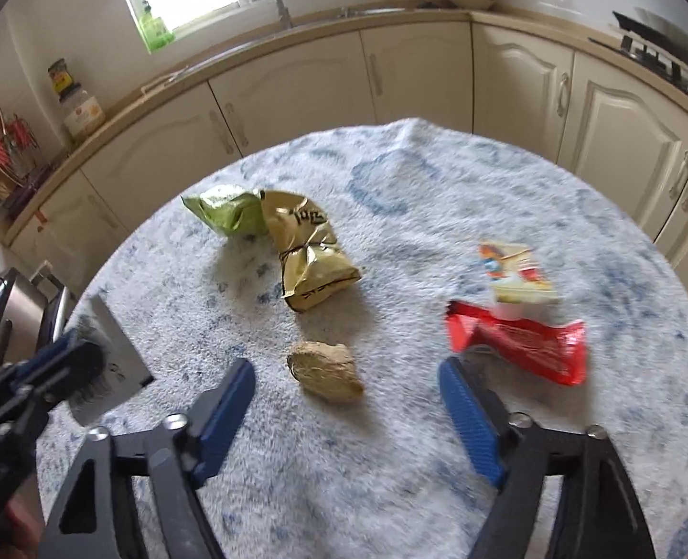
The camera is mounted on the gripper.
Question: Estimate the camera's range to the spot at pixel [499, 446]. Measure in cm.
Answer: 6.3

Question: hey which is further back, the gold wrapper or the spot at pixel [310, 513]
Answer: gold wrapper

